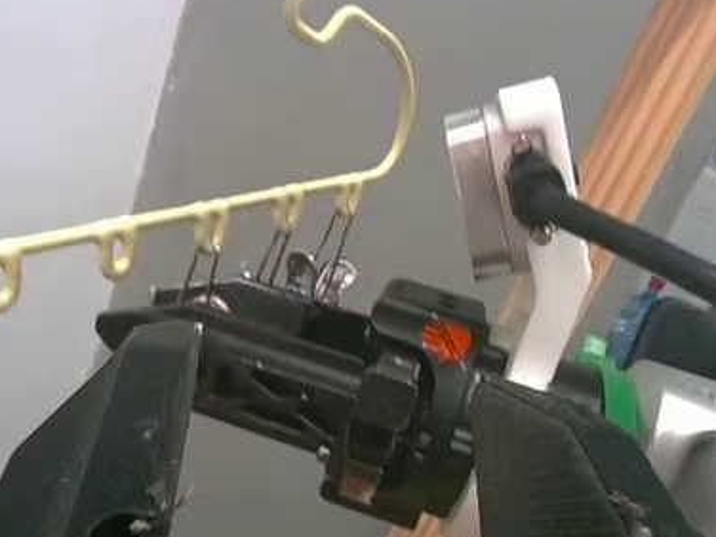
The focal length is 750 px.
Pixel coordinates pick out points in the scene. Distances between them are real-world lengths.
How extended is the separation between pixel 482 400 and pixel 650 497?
0.115 feet

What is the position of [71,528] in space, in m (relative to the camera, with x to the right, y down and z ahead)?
(-0.023, 0.021, 0.058)

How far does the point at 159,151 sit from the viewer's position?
0.966 m

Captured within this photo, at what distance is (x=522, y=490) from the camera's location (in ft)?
0.279

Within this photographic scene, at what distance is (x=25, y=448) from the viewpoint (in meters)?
0.069

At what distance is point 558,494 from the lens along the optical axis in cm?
7.8

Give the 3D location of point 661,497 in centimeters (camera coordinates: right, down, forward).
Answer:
(2.9, 2.2, 7.3)

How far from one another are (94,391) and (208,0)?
887mm

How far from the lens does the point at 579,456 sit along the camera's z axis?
7.8cm

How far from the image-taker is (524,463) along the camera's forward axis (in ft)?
0.284

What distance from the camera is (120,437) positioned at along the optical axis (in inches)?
2.69

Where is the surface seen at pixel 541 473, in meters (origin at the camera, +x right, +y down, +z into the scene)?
(0.020, 0.022, 0.082)

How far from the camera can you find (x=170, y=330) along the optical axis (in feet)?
0.302

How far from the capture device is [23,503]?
61 mm
